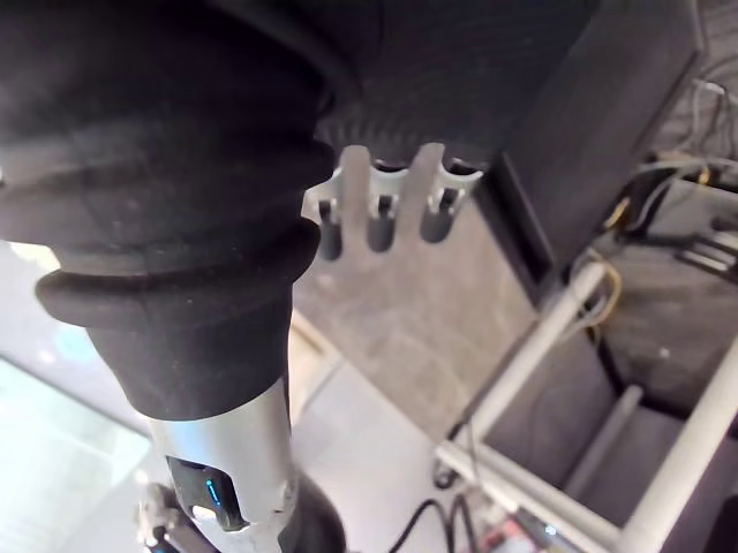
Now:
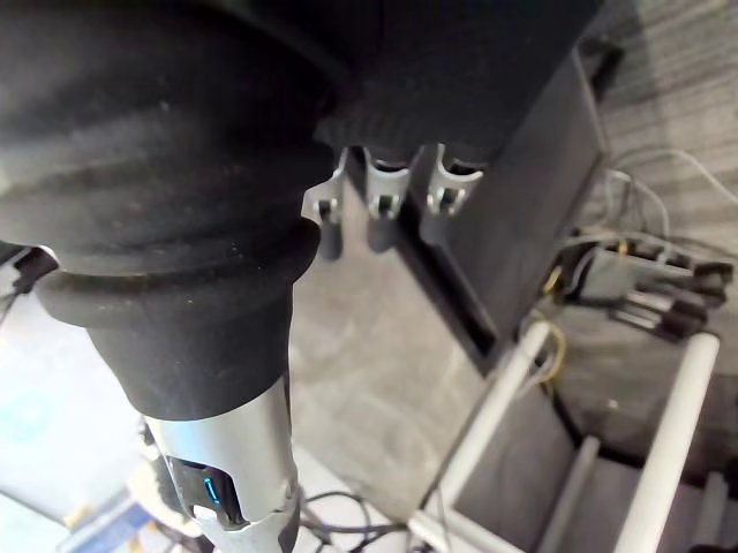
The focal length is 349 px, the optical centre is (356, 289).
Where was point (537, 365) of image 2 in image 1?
[587, 309]
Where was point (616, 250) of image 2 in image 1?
[695, 180]
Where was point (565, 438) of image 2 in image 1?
[606, 385]
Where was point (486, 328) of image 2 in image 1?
[541, 252]
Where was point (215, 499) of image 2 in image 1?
on the gripper
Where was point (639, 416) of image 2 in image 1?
[692, 366]
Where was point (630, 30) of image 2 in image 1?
out of view
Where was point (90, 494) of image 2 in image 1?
hidden
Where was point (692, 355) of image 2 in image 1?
out of view
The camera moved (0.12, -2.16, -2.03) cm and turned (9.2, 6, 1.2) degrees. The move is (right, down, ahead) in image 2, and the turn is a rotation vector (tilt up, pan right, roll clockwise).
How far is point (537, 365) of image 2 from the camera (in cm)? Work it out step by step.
Same point in image 1: (587, 309)
Lens distortion: small
Without the rotation = (587, 309) rotated by (-9.2, -6, -1.2) degrees = (543, 359)
Disparity in x = 543 - 537 = 6 px, too small to triangulate
Depth ~ 103.8 cm
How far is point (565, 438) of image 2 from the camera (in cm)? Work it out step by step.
Same point in image 1: (606, 385)
Lens distortion: small
Without the rotation = (606, 385) rotated by (-9.2, -6, -1.2) degrees = (569, 435)
Disparity in x = 569 - 565 = 4 px, too small to triangulate
Depth ~ 134.4 cm
